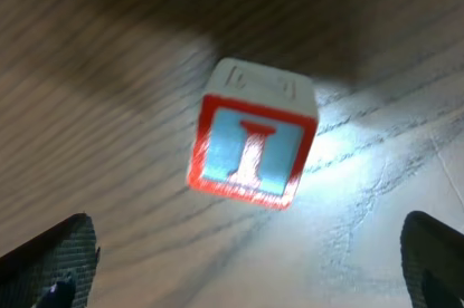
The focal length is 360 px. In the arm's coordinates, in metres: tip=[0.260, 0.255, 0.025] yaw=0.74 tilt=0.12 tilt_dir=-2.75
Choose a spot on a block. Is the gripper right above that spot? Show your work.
Block: pixel (258, 121)
Going straight down, the gripper lands at: (256, 164)
Gap right in the image ≈ 0.003 m
Gap up in the image ≈ 0.033 m
Image right, in the arm's axes = (cos(yaw), sin(yaw)) = (cos(0.74), sin(0.74)) = (0.738, 0.674)
Image up, in the arm's axes = (-sin(yaw), cos(yaw)) = (-0.674, 0.738)
Move = gap right × image right + gap up × image up = 0.003 × (0.738, 0.674) + 0.033 × (-0.674, 0.738) = (-0.020, 0.026) m
Goal = tip + move = (0.260, 0.255) + (-0.020, 0.026) = (0.240, 0.281) m
Length of the move = √((-0.020)² + 0.026²) = 0.033 m
Lined up (within 0.02 m)? 0.033 ≥ 0.02, so no
